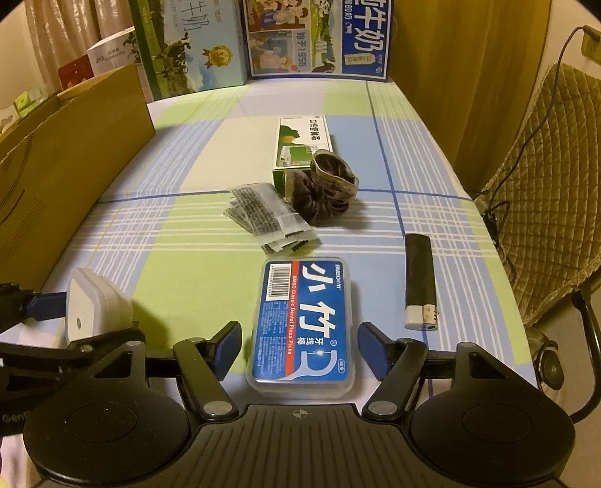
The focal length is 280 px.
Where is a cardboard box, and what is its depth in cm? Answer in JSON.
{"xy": [71, 146], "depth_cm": 21.7}
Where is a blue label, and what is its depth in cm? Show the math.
Pixel: (301, 327)
Edges: (258, 320), (346, 320)
Size in pixels = 346 - 258 = 88 px
Actual size ≈ 4.2 cm
Distance from the camera = focal length * actual size / size in pixels = 280 * 4.2 / 88 = 13.4 cm
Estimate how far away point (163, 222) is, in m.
0.251
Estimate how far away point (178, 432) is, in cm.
4.6
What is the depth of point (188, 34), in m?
0.366
